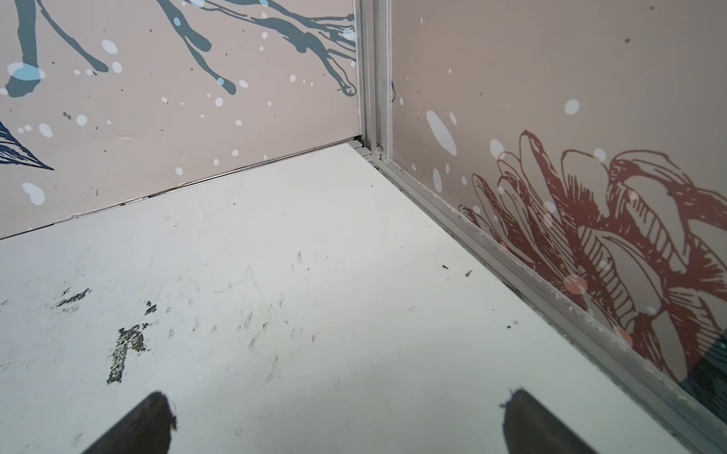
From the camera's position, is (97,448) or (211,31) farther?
(211,31)

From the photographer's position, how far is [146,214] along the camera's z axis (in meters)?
0.376

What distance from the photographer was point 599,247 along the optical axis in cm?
27.8

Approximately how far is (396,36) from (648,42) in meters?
0.284

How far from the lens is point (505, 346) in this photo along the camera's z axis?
0.784 ft

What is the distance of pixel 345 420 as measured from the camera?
0.204 meters

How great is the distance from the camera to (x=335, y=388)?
21.9 centimetres

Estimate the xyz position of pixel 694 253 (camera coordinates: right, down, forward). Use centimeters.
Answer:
(20.2, 1.4, 22.4)

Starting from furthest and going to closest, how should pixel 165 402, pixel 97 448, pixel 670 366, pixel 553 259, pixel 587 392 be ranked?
pixel 553 259
pixel 670 366
pixel 587 392
pixel 165 402
pixel 97 448

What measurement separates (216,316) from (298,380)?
0.089 m

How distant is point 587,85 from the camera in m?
0.242

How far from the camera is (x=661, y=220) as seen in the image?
233 mm

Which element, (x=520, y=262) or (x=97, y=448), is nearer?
(x=97, y=448)

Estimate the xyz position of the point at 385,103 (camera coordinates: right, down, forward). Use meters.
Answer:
(0.031, -0.170, 0.492)

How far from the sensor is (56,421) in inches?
8.01

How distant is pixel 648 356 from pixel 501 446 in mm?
160

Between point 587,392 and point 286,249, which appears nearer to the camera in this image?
point 587,392

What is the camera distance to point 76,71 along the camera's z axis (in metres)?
0.350

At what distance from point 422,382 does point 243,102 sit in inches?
15.36

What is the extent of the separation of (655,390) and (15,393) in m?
0.448

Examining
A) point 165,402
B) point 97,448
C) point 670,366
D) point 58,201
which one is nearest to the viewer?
point 97,448

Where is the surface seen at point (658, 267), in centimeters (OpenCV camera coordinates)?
(19.8, 2.5, 24.5)
